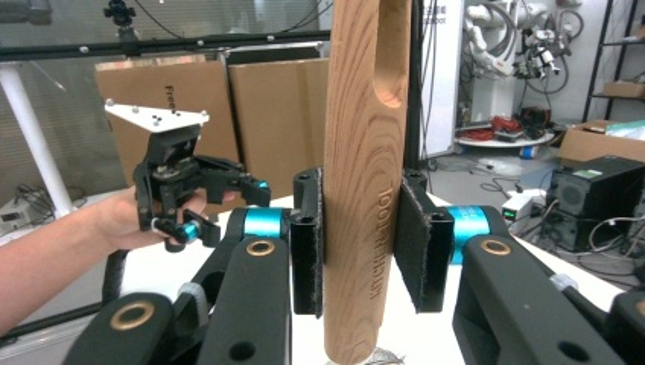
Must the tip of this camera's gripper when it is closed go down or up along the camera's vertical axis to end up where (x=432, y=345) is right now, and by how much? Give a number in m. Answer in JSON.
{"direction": "down", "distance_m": 0.165}

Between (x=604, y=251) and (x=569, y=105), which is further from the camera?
(x=569, y=105)

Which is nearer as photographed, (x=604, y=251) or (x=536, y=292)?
(x=536, y=292)

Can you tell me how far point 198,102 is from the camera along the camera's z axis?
188.6cm

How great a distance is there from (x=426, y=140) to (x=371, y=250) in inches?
104.17

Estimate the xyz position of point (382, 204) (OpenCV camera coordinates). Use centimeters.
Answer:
(1.7, 0.6, 9.2)

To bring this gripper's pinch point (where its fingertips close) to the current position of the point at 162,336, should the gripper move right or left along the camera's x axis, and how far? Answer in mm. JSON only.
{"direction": "left", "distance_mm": 33}

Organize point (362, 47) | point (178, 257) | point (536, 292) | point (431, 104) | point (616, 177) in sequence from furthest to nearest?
point (431, 104) > point (616, 177) > point (178, 257) > point (362, 47) > point (536, 292)

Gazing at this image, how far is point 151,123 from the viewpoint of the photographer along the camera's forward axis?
1.021 ft

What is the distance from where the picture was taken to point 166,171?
336 millimetres

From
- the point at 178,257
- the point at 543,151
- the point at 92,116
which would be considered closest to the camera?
the point at 178,257

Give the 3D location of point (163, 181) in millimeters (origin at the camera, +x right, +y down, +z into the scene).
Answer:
(-158, -1, 327)

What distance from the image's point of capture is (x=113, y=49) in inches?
41.13

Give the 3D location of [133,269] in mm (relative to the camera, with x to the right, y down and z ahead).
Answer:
(-303, 140, 526)

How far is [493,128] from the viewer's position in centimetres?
293.1

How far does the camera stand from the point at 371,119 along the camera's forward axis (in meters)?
0.082

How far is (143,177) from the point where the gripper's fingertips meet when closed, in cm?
28.2

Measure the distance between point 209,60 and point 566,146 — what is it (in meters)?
2.509

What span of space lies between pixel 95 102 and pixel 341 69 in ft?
8.442

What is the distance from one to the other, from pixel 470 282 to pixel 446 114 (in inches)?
109.63

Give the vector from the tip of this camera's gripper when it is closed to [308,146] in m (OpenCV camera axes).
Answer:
(-0.101, -0.242, 2.031)

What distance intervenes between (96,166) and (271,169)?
1244 mm

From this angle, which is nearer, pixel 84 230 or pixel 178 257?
pixel 84 230

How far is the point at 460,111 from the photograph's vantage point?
3.102 metres

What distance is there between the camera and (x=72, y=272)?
1.291 feet

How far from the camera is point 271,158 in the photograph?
6.781 feet

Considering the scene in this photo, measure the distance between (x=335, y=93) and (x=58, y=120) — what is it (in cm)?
263.1
